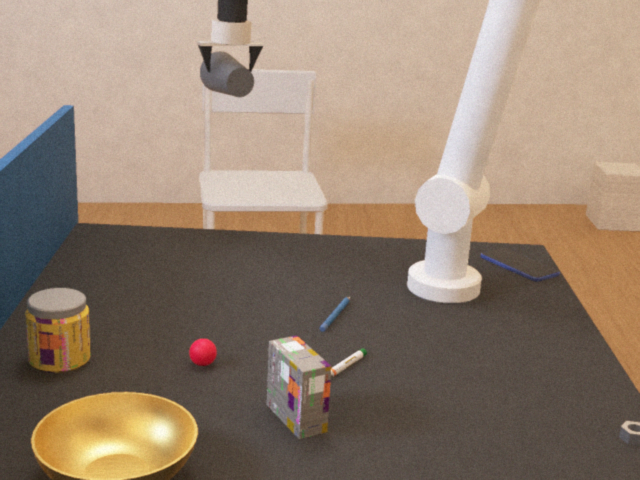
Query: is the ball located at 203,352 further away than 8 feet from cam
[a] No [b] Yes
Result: a
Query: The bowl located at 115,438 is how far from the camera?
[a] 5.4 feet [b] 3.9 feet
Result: b
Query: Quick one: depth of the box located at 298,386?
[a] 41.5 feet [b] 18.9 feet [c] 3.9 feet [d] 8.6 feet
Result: c
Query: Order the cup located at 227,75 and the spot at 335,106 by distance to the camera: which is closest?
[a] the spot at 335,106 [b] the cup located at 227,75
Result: b
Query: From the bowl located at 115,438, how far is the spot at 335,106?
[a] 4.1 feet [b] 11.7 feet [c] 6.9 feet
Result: b
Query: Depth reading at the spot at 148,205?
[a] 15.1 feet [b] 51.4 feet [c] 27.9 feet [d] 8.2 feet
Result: a
